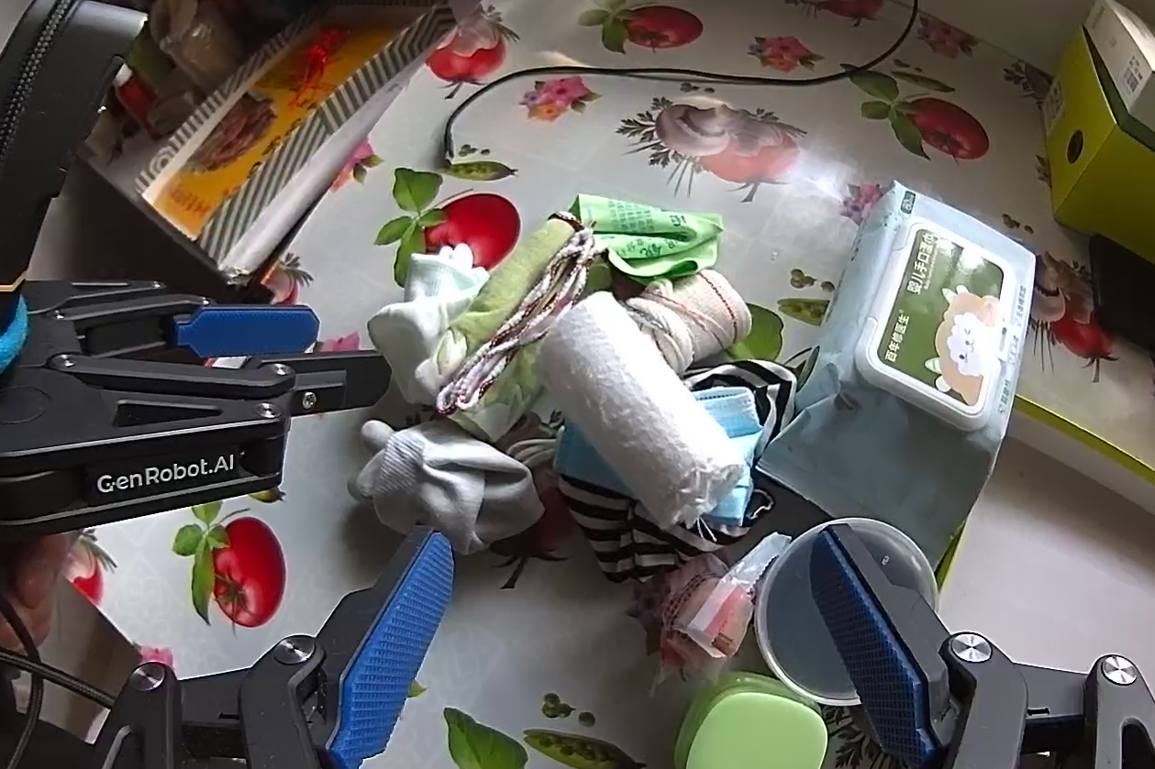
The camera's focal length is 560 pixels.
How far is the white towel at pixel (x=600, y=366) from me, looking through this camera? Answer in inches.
Approx. 8.8 in.
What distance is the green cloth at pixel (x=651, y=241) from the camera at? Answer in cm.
Approx. 30.0 cm.
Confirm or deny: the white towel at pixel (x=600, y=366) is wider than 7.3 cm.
No.
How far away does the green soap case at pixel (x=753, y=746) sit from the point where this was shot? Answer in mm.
Approx. 165 mm.
